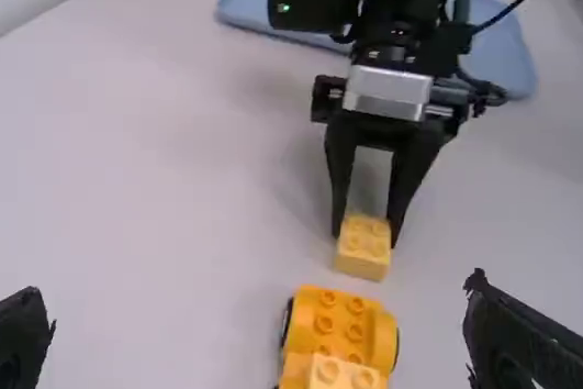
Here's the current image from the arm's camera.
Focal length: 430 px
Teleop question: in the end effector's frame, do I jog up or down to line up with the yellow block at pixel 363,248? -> down
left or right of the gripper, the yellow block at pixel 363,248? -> right
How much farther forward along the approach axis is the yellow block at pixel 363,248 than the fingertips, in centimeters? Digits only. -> 15.3
